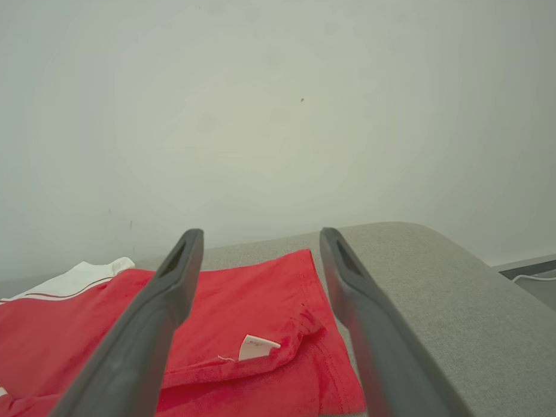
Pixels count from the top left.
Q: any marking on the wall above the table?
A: a small dark speck
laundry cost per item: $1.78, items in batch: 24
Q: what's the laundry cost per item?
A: The laundry cost per item is $1.78.
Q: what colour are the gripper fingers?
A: The gripper fingers are dark grey.
Q: The pale wall located at (271, 111) is how far from the camera?
A: ~21.6 inches.
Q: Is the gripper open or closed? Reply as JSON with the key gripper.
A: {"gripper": "open"}
Q: Depth estimate for the small white label located at (258, 347), please.
A: ~8.7 inches.
